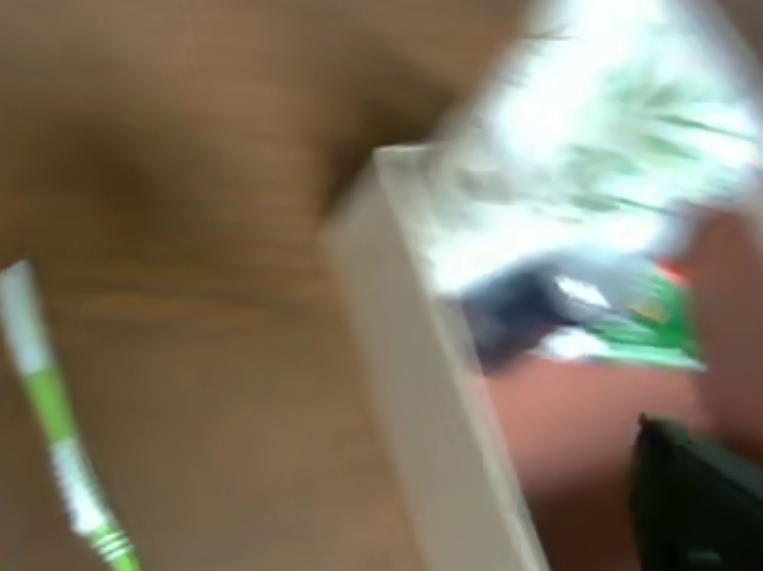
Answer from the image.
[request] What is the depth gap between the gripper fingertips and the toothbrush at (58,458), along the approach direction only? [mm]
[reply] 144
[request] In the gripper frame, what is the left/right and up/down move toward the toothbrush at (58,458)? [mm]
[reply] 93 to the left; 146 down
